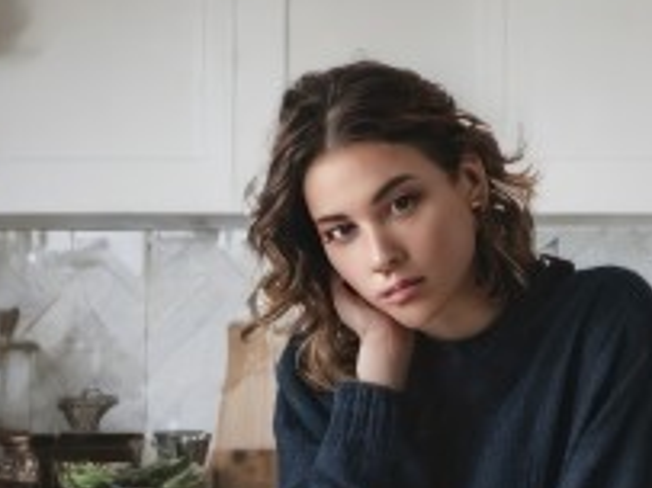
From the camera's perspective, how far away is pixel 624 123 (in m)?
2.81

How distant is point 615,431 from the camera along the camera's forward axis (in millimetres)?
1536

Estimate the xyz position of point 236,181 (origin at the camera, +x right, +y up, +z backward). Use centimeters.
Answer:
(-18, 12, -290)

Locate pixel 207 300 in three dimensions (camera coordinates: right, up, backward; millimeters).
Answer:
(-261, -125, -3219)

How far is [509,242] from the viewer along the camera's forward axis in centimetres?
169

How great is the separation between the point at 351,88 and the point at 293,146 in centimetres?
9

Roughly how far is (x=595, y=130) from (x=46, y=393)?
134cm

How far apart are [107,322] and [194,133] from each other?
0.56 m

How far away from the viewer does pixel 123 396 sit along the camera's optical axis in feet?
10.6

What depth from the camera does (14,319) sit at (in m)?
3.25

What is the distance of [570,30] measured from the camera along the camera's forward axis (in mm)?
2827

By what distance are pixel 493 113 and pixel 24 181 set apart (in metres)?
0.94

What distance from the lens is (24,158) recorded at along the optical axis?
293 centimetres

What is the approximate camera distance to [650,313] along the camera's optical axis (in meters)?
1.63

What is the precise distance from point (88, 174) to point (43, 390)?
59 centimetres

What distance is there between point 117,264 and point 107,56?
529 mm

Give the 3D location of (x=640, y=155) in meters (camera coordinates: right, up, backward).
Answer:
(0.61, 0.17, -2.81)

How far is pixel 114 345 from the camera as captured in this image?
324 cm
